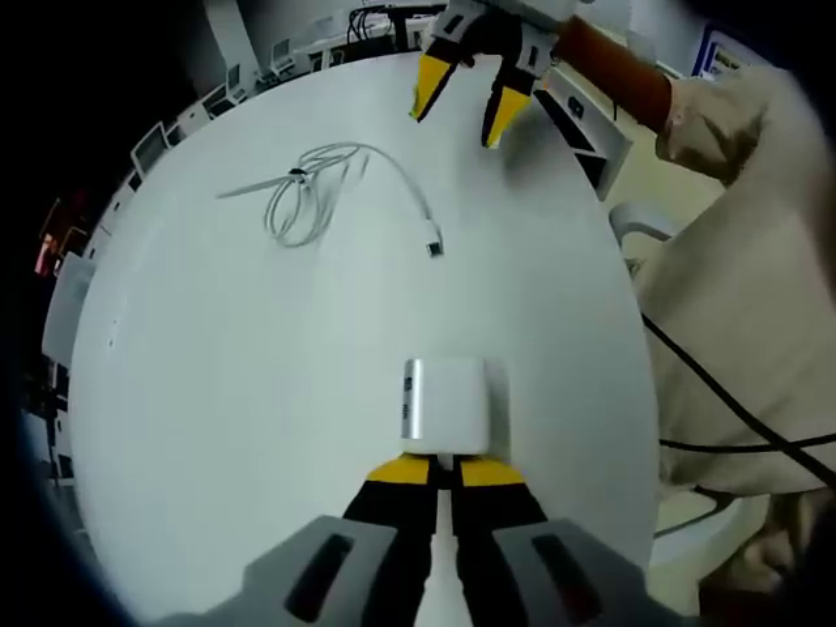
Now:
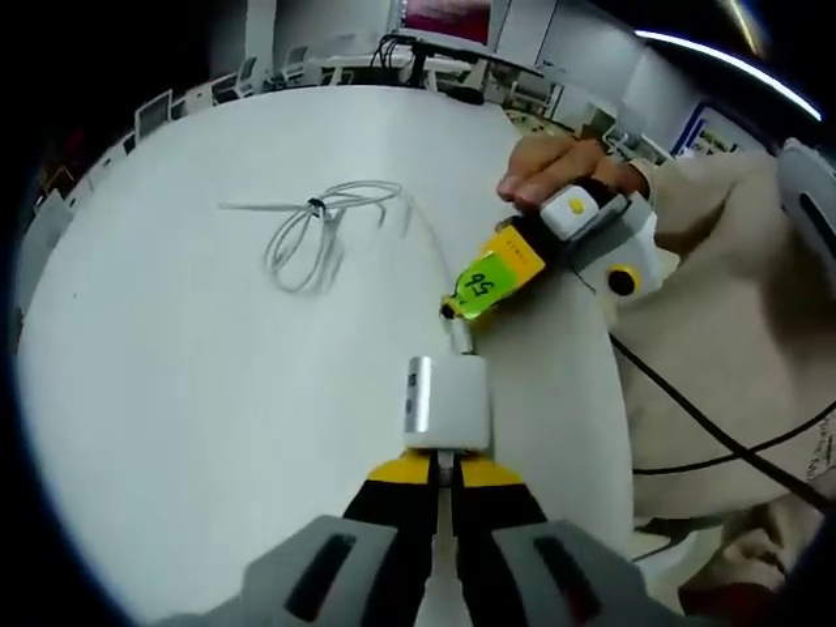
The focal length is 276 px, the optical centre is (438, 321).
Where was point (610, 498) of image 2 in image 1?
[635, 485]
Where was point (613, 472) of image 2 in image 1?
[639, 455]
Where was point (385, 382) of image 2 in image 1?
[383, 375]
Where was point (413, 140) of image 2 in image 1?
[400, 106]
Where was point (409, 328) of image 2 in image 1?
[404, 315]
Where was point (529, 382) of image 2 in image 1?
[539, 359]
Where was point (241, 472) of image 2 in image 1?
[267, 472]
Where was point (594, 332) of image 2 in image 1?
[619, 290]
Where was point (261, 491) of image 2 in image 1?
[285, 488]
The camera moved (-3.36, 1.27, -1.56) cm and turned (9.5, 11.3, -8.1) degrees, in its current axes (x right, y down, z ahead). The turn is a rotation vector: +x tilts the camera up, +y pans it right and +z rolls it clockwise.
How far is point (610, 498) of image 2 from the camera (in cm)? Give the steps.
In image 1: (635, 485)
Lens distortion: too large to triangulate
Estimated depth ≈ 12.3 cm
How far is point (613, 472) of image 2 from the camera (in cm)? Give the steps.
In image 1: (639, 455)
Lens distortion: too large to triangulate
Estimated depth ≈ 13.3 cm
